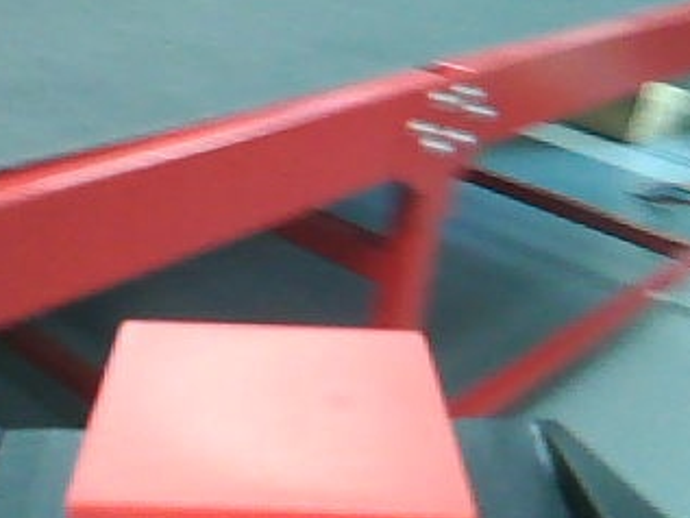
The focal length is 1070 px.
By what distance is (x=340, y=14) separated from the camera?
3.278ft

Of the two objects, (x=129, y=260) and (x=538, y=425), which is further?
(x=129, y=260)

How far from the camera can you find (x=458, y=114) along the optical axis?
40.03 inches

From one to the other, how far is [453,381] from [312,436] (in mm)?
2098

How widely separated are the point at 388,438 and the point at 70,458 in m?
0.04

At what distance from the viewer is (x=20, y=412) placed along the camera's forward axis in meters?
1.84

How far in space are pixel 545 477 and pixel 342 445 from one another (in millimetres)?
19

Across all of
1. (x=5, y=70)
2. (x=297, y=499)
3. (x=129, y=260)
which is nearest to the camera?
(x=297, y=499)

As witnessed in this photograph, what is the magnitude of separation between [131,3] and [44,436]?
3.082ft

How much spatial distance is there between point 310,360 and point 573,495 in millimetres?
29

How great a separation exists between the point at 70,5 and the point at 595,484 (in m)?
0.91

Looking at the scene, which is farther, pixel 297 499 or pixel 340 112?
pixel 340 112

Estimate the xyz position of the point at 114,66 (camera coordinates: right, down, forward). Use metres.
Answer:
(-0.214, -0.179, 0.982)

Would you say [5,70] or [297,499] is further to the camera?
[5,70]

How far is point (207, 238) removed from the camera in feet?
3.03

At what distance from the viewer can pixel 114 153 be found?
0.78m

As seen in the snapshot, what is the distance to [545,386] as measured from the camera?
223.1 cm

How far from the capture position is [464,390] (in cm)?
216.2

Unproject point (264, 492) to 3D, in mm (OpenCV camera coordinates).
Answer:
(-7, 19, 90)

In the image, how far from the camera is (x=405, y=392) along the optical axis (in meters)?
0.11

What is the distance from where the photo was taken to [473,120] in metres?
1.02

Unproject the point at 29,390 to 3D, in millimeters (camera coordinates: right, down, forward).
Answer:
(-561, 235, 1900)

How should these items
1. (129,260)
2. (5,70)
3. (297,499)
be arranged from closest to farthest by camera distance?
(297,499), (129,260), (5,70)
